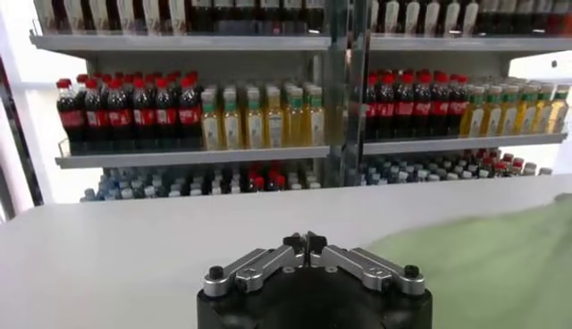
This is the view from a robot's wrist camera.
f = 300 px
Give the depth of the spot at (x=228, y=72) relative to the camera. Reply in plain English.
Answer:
From the viewpoint of this photo, the spot at (x=228, y=72) is 49.1 inches away.
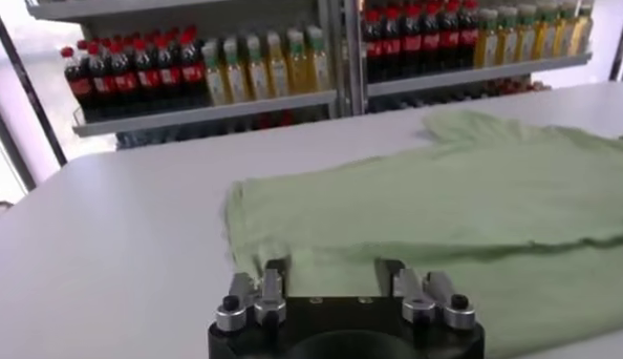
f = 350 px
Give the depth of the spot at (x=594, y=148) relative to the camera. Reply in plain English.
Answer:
From the viewpoint of this photo, the spot at (x=594, y=148) is 19.5 inches away.
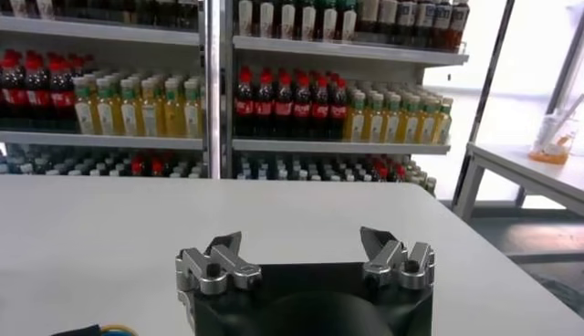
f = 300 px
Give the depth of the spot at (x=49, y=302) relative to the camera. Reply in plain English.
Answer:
From the viewpoint of this photo, the spot at (x=49, y=302) is 12.0 inches away.
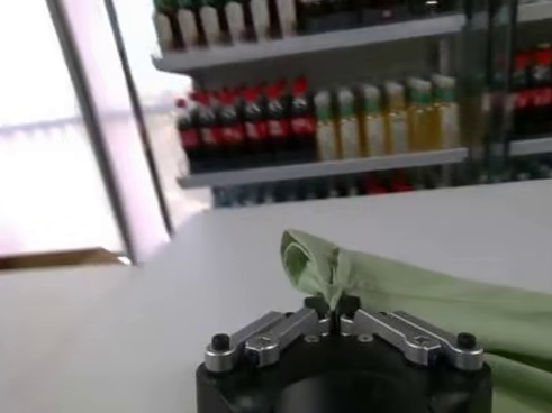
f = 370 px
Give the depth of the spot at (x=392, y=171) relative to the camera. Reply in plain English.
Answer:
From the viewpoint of this photo, the spot at (x=392, y=171) is 50.7 inches away.
